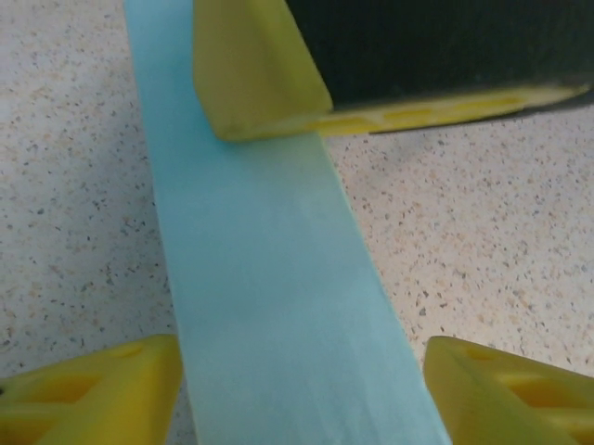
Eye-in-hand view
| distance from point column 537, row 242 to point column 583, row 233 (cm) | 3.1 |
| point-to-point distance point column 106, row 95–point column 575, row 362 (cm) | 30.0 |
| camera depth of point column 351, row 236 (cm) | 7.0 |
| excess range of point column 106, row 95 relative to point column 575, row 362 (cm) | 5.2 |
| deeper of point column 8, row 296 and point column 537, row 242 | point column 537, row 242 |
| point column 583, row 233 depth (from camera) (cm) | 20.7 |
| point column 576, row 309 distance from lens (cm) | 18.6 |
